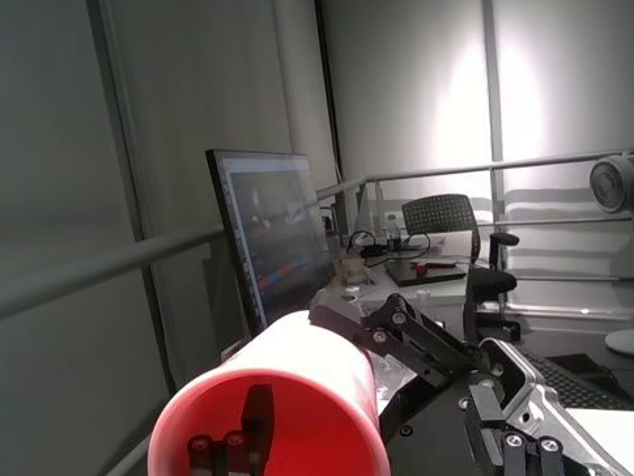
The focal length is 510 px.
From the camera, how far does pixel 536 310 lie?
297.3 centimetres

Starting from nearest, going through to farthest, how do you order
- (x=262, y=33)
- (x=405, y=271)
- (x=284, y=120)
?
(x=405, y=271)
(x=262, y=33)
(x=284, y=120)

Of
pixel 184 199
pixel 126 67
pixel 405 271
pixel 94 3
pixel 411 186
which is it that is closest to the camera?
pixel 94 3

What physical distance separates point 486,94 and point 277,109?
125.8 cm

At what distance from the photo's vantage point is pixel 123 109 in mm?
1272

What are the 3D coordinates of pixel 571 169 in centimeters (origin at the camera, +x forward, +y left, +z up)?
(276.1, -140.5, 37.8)

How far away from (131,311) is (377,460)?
46.36 inches

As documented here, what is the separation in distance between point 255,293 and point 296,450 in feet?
2.681

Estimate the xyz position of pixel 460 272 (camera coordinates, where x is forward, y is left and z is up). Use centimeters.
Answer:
(163.6, -46.7, -11.3)

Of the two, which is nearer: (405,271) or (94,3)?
(94,3)

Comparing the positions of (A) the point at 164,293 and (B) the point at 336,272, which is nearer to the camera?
(A) the point at 164,293

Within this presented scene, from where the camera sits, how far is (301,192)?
4.803 feet

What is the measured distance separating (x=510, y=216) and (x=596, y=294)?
66.0cm

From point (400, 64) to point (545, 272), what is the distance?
4.889ft

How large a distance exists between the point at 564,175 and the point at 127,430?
8.366 feet

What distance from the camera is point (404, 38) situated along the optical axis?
9.830 ft

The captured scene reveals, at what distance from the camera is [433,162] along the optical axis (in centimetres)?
307.8

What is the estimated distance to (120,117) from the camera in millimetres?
1268

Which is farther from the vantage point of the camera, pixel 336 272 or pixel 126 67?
pixel 336 272

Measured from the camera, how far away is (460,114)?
2948 millimetres

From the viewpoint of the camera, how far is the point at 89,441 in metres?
1.042

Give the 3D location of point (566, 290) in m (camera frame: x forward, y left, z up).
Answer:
(2.894, -1.456, -0.308)

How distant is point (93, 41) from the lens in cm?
120.0
